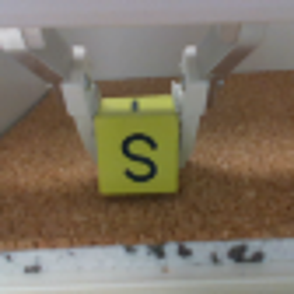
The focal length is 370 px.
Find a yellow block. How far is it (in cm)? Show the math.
Position in the image: (138, 138)
Edges: (100, 147), (177, 142)
Size in the image = √((177 − 100)² + (147 − 142)²) = 77 px
Real size ≈ 3.4 cm
Depth = focal length × real size / size in the image = 370 × 3.4 / 77 = 16.3 cm
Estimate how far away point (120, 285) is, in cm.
13.1
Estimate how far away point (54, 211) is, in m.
0.161
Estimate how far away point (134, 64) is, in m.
0.420
